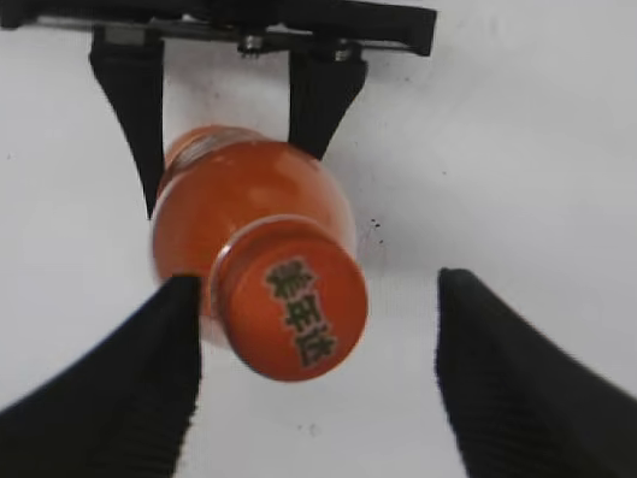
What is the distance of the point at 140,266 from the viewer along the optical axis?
0.351 meters

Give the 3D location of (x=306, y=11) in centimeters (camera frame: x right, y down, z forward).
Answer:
(-0.5, -8.5, 21.5)

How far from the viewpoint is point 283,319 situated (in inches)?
4.70

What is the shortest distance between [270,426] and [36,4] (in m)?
0.279

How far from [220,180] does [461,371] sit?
3.27 inches

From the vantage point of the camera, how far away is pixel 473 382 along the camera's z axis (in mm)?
99

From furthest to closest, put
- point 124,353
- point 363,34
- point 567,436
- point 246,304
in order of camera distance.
point 363,34 → point 246,304 → point 124,353 → point 567,436

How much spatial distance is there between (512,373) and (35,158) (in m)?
0.311

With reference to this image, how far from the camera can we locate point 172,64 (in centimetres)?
33.6

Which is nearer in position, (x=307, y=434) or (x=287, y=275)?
(x=287, y=275)

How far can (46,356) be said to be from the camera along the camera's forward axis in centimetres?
34.7

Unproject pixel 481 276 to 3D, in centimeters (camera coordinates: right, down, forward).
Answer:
(11.2, 2.6, 40.9)

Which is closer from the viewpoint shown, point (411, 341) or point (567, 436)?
point (567, 436)

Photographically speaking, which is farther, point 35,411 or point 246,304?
point 246,304

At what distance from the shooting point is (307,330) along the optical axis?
0.397 feet

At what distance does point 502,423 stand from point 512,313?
0.019m

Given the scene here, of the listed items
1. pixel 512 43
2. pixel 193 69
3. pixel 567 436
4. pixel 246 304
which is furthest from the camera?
pixel 512 43

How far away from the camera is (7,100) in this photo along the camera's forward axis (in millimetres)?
319

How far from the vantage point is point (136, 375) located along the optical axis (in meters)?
0.084

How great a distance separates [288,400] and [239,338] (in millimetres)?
279

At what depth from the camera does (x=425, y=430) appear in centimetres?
41.3

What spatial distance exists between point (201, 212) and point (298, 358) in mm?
51

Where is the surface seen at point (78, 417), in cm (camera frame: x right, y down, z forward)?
(-2.9, 2.1, 7.4)
